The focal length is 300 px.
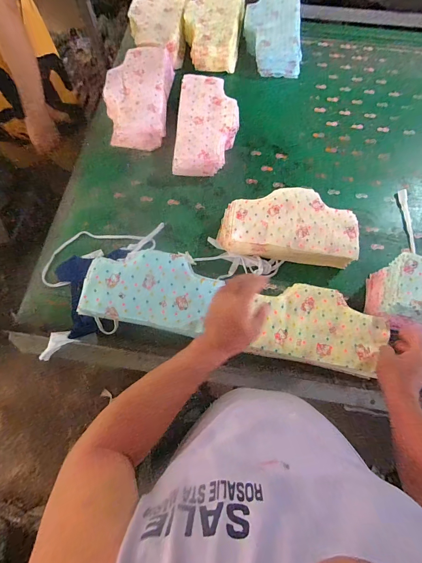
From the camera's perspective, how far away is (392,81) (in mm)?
984

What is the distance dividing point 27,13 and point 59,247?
659 millimetres

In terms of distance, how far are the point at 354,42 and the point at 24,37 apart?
1.064 m

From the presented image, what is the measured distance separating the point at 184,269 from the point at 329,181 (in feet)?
1.633

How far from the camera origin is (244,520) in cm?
25.6

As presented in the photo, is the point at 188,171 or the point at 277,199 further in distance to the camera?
the point at 188,171

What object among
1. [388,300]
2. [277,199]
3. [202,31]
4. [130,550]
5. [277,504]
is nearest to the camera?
[130,550]

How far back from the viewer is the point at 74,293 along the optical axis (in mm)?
744

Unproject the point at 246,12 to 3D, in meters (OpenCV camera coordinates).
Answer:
(0.121, -0.926, 1.023)

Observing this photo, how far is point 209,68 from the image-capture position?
0.968m

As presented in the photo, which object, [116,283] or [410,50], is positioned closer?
[116,283]

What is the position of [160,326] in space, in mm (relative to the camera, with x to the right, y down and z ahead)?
(-111, 98, 649)

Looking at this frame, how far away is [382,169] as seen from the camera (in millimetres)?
863

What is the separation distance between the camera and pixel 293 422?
428mm

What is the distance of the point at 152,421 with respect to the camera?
1.465ft

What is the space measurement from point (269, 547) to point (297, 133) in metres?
0.992

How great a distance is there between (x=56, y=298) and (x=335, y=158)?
0.854 metres

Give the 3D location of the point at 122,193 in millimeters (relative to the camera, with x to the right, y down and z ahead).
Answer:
(-248, -247, 834)

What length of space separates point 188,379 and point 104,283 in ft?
0.986

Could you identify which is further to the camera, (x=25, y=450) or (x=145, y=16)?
(x=25, y=450)

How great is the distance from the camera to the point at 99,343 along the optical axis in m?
0.712

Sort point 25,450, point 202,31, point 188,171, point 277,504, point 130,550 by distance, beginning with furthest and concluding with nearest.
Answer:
point 25,450, point 202,31, point 188,171, point 277,504, point 130,550

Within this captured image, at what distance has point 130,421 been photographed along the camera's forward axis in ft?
1.420
